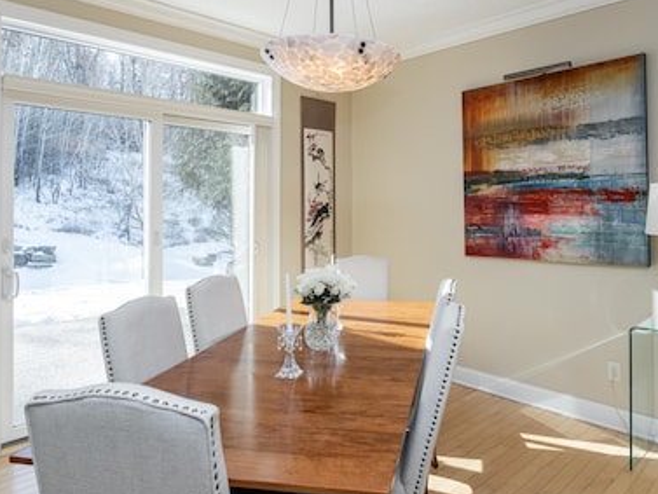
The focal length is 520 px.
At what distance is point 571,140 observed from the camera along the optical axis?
3114 millimetres

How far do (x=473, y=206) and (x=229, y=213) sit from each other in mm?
1847

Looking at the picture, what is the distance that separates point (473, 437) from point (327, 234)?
2081 millimetres

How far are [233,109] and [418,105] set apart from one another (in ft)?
4.81

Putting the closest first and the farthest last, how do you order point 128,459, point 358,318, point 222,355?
point 128,459, point 222,355, point 358,318

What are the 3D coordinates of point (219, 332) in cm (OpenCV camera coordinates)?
(-51, 39, 252)

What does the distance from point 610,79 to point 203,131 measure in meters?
2.74

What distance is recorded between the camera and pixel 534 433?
309cm

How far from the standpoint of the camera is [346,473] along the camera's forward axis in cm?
121

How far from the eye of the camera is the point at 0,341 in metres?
3.01

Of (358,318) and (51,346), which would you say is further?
(51,346)

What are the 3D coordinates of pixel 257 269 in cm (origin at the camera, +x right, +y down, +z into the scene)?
(-55, 17, 414)

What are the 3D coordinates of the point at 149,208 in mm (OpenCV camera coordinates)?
(-1175, -265, 3508)

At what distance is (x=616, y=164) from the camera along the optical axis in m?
2.93

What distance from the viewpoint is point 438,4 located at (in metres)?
3.23

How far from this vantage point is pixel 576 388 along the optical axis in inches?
129

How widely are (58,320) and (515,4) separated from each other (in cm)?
348

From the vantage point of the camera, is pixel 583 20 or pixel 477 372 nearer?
pixel 583 20

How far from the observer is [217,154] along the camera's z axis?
3889 mm

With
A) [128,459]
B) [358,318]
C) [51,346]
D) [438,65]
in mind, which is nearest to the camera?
[128,459]

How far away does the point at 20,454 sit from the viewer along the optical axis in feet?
4.68

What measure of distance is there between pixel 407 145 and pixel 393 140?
165mm

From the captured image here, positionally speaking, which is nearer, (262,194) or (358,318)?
(358,318)
